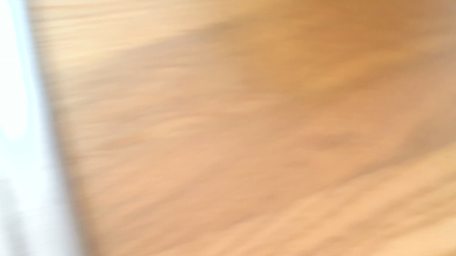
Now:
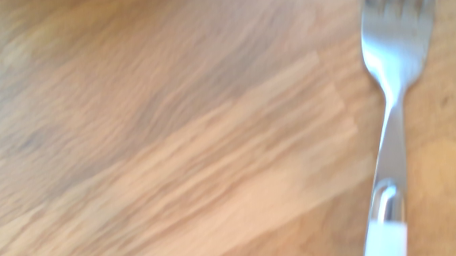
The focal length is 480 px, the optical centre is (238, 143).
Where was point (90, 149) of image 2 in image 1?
[371, 153]
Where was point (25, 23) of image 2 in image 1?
[334, 53]
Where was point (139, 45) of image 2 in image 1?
[416, 82]
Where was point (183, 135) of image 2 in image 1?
[442, 154]
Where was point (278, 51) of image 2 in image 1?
out of view
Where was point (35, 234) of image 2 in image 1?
[325, 209]
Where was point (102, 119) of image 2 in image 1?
[382, 132]
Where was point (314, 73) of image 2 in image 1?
out of view
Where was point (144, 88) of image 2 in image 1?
[416, 115]
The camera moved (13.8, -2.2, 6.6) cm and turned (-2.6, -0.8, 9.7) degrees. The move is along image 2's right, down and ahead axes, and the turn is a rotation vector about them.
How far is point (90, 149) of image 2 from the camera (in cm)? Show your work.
In image 1: (371, 153)
Lens distortion: small
Without the rotation = (371, 153) rotated by (2.6, 0.8, -9.7) degrees = (376, 108)
Parallax in x = 376 - 90 = 286 px
Pixels from centre = 376 - 238 = 138 px
Depth = (focal length · move right - pixels from centre · move ahead) / parallax = (480 · 13.8 - 138 · 6.6) / 286 = (6624 - 910.8) / 286 = 5713.2 / 286 = 20.0 cm
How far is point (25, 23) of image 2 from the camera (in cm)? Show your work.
In image 1: (334, 53)
Lens distortion: small
Without the rotation = (334, 53) rotated by (2.6, 0.8, -9.7) degrees = (323, 14)
Parallax in x = 323 - 25 = 298 px
Pixels from centre = 323 - 238 = 85 px
Depth = (focal length · move right - pixels from centre · move ahead) / parallax = (480 · 13.8 - 85 · 6.6) / 298 = (6624 - 561) / 298 = 6063 / 298 = 20.3 cm
